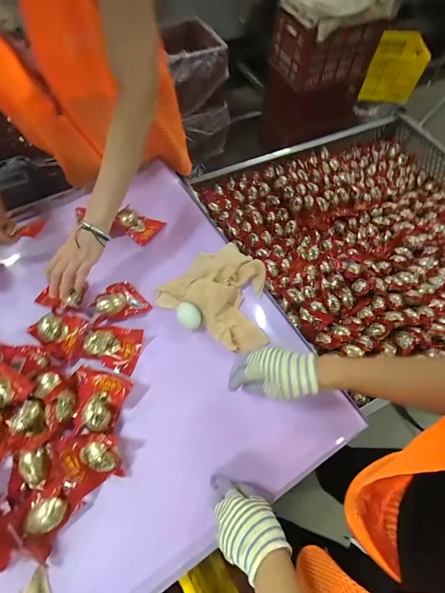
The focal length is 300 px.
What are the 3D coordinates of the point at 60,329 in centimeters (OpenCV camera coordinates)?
(-31.5, 6.4, 58.4)

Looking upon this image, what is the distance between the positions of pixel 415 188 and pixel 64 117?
114.6cm

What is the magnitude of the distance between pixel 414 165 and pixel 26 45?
1.257 metres

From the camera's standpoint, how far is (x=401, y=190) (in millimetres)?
1092

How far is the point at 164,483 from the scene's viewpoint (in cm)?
50.0

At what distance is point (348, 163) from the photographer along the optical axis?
1.142 m

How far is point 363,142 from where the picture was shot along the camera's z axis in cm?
119.9

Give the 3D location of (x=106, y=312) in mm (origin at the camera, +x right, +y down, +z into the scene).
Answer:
(-232, 31, 601)

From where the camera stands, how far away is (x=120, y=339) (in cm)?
58.1

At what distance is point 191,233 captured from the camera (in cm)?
78.3

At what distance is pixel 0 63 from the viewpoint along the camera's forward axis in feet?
1.779

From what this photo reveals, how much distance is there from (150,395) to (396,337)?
2.008 ft

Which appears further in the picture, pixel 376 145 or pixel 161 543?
pixel 376 145

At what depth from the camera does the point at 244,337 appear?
59.7cm

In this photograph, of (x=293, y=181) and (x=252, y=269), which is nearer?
(x=252, y=269)

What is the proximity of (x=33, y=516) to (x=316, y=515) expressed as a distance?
2.527 feet

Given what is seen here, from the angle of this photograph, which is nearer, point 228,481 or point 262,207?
point 228,481

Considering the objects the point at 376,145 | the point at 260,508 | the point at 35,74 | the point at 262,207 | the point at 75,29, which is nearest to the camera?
the point at 260,508

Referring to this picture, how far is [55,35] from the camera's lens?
1.703 feet

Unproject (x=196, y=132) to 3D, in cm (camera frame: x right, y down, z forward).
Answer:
(-13.7, -86.4, 158.5)

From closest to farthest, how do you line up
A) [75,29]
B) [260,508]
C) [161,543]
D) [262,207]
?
[260,508], [161,543], [75,29], [262,207]

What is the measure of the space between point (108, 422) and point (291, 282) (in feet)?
1.847

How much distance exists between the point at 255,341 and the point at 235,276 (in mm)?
140
